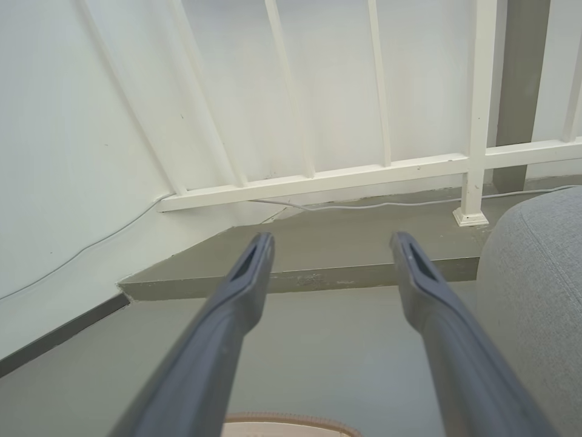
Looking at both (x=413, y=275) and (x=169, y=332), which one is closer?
(x=413, y=275)

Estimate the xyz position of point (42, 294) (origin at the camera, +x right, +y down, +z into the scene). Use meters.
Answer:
(-0.637, 0.194, 0.807)

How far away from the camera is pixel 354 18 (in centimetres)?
74.7

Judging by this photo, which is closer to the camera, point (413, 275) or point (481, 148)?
point (413, 275)

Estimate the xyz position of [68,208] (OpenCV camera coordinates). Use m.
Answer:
(-0.546, -0.025, 0.773)

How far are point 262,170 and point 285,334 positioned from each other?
0.55 metres

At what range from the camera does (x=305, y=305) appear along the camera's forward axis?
731 mm

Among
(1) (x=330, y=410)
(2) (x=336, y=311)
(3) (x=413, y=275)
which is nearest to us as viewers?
(3) (x=413, y=275)

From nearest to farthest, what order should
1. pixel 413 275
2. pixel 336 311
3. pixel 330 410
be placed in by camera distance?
1. pixel 413 275
2. pixel 330 410
3. pixel 336 311

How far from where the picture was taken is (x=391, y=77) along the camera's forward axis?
0.80 m

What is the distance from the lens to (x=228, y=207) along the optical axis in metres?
0.99

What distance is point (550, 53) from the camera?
0.63 metres

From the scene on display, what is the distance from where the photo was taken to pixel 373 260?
690 mm

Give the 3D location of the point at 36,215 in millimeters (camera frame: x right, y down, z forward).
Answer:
(-601, -8, 746)

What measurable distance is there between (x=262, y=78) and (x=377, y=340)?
2.479 ft

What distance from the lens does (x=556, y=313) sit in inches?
9.68

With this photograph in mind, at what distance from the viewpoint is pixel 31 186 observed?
0.72 meters

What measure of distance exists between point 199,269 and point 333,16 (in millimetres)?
770

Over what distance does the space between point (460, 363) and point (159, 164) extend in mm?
895

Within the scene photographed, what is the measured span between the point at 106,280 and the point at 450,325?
99.8cm

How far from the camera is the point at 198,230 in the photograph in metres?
0.98

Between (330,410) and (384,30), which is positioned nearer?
(330,410)

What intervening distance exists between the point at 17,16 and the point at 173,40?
0.989ft
